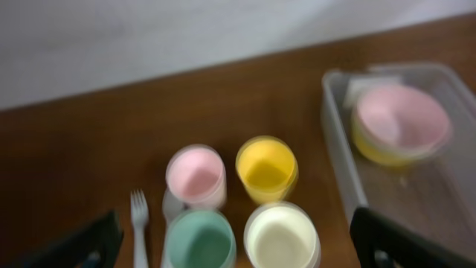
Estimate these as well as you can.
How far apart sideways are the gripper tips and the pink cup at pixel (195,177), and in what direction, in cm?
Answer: Left by 6.6 cm
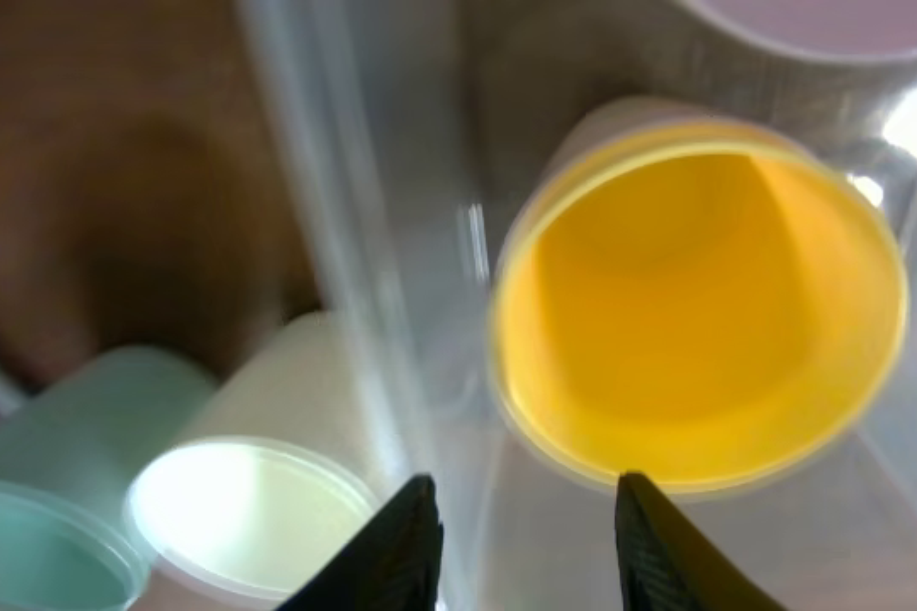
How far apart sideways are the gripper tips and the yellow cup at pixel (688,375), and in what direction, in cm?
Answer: Right by 3.6 cm
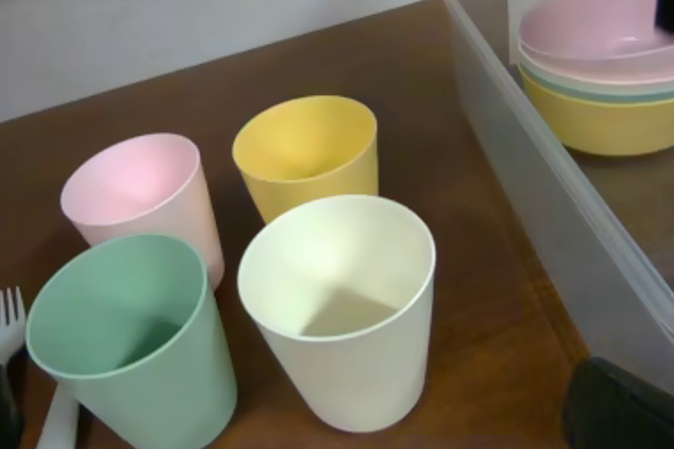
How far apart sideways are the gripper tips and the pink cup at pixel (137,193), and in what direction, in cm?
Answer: Left by 9.6 cm
